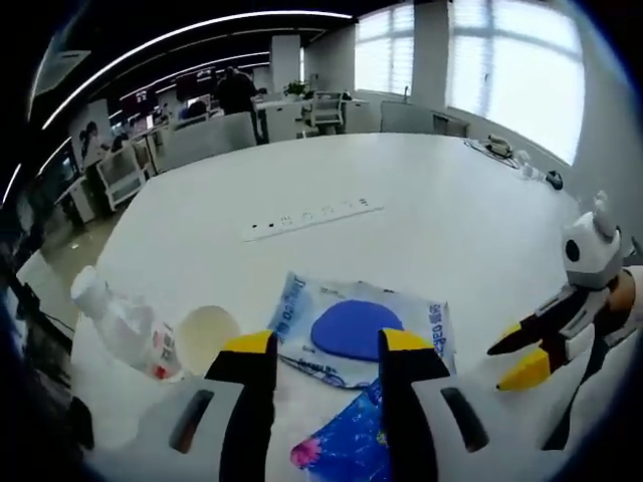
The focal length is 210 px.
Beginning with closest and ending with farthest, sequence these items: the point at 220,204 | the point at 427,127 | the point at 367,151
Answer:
the point at 220,204
the point at 367,151
the point at 427,127

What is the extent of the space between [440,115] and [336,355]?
2310 millimetres

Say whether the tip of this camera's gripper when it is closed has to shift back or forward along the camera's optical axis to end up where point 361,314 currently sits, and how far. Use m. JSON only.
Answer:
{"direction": "forward", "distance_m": 0.112}

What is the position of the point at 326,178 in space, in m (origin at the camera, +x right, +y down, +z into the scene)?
(-0.005, -0.158, 0.532)

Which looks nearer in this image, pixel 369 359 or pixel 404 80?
pixel 369 359

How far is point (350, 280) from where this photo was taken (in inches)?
11.44

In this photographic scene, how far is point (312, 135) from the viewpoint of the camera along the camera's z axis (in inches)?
116.26

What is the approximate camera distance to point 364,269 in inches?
12.05

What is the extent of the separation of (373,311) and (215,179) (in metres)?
0.58

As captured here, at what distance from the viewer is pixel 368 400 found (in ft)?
0.50

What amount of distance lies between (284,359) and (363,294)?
123 mm

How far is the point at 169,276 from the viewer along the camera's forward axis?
28.6 centimetres

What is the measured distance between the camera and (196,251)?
0.33m

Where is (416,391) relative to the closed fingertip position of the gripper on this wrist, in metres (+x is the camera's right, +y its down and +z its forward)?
(0.033, 0.002, -0.069)

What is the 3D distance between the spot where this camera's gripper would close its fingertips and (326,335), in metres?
0.11

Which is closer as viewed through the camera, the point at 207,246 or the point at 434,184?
the point at 207,246

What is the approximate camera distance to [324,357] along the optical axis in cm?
20.1

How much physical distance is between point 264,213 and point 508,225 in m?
0.59

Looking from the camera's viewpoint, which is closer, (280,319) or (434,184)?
(280,319)

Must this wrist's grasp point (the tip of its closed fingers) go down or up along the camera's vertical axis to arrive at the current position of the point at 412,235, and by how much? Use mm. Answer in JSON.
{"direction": "up", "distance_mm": 58}

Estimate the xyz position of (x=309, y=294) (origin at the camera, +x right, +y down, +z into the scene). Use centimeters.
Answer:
(-2.2, 6.8, 25.6)

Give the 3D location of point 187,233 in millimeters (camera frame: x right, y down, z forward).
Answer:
(-292, -13, 371)

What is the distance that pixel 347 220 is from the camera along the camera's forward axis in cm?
39.6

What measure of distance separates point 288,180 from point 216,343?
1.486ft

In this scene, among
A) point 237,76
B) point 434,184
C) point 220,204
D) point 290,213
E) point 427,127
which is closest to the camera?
point 290,213

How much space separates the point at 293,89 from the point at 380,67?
1.52 meters

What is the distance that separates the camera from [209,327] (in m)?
0.16
